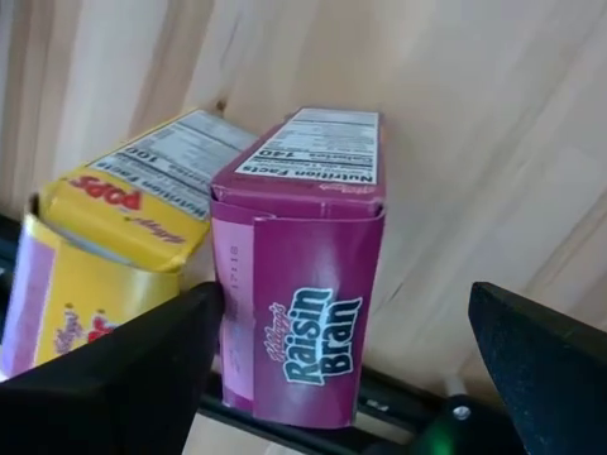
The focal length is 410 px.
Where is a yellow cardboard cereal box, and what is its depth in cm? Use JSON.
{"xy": [108, 273], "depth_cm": 10.2}
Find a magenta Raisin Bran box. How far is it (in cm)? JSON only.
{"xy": [305, 264], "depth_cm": 10.3}
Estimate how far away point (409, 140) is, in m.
0.21
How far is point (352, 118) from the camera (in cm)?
18.4
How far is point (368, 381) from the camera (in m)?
0.27
